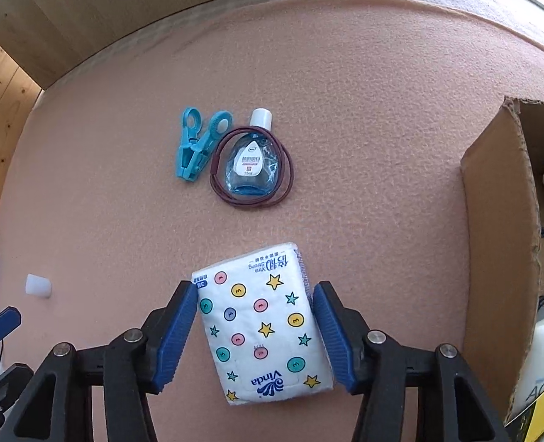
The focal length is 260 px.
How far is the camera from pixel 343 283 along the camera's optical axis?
119 millimetres

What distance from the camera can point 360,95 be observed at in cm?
13.6

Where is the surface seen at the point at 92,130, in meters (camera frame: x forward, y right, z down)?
(0.200, -0.179, -0.092)

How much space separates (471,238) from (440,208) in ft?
0.078

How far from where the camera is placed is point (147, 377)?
5.9 centimetres

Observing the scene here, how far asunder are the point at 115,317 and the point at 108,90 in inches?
9.08

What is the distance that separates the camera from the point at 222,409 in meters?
0.118

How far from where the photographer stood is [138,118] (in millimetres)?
181

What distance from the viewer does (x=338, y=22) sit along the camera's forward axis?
152 mm

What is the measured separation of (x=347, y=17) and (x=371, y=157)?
132 millimetres

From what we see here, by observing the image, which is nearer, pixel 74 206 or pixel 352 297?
pixel 352 297

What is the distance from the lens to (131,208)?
162mm

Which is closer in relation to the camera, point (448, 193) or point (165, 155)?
point (448, 193)

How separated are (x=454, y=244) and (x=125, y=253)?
20.3 centimetres

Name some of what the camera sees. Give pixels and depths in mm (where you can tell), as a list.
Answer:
- cardboard box [502,231]
- pink felt mat [356,69]: 140 mm
- maroon hair tie [289,169]

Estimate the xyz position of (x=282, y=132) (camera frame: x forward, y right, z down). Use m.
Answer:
(0.144, 0.007, -0.052)

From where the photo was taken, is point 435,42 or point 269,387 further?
point 435,42

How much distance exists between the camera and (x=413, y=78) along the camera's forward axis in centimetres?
12.9
